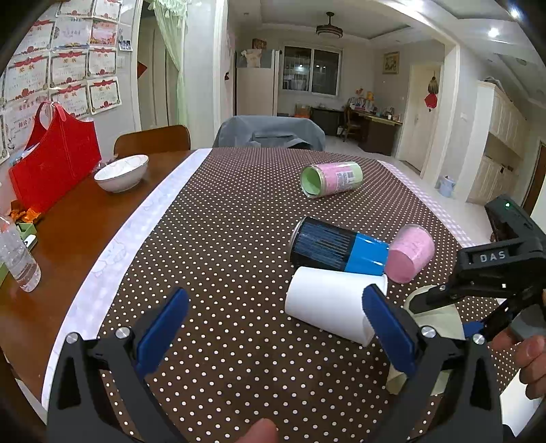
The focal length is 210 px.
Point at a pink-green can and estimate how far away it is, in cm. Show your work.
Position in the image: (331, 179)
Opposite edges: (329, 162), (333, 194)
Apparent size = sqrt((333 - 329)^2 + (194 - 162)^2) = 32 px
True size ≈ 6.6 cm
Depth = focal length * true size / apparent size = 210 * 6.6 / 32 = 43.3 cm
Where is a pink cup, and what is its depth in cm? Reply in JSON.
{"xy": [410, 252], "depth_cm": 22.5}
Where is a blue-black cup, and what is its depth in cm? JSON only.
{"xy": [338, 245], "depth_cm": 22.4}
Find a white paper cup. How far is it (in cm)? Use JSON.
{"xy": [331, 314], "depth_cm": 17.2}
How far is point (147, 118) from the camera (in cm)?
180.7
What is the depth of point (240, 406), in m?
0.131
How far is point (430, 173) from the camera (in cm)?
241.1
